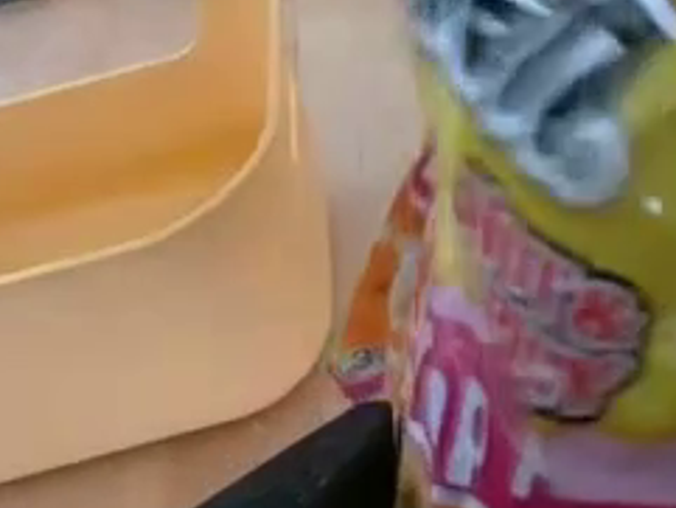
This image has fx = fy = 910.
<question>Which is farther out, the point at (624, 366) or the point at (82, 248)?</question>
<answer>the point at (82, 248)</answer>
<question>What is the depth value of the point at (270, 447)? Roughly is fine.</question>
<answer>0.26m</answer>
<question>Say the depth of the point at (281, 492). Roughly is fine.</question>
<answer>0.08m</answer>
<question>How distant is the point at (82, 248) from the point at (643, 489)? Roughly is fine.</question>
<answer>0.31m</answer>
